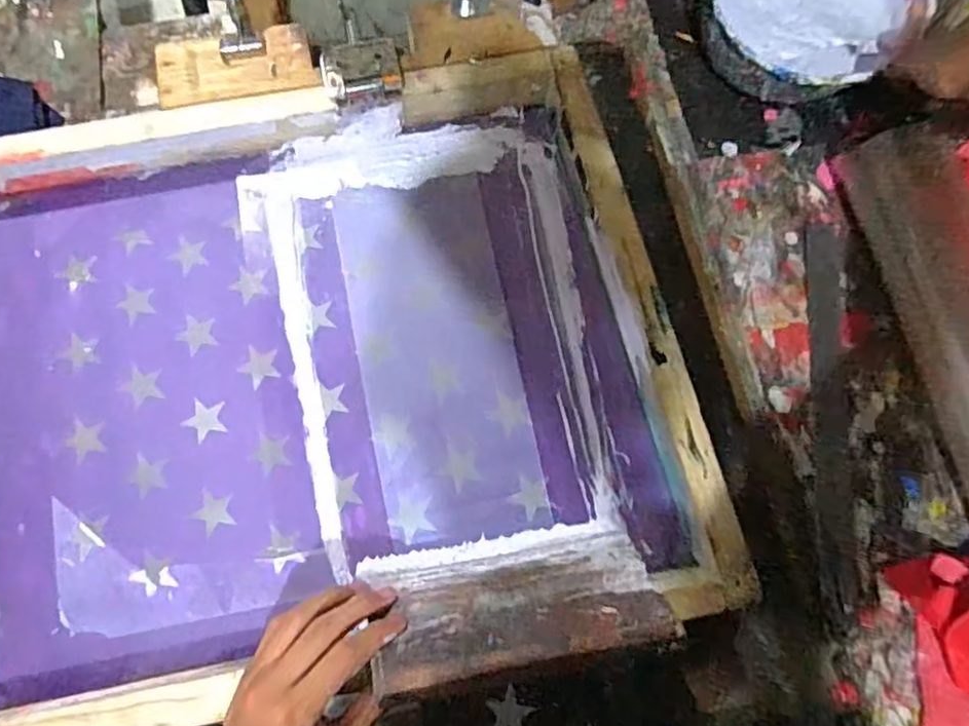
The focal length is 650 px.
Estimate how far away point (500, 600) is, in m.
0.409
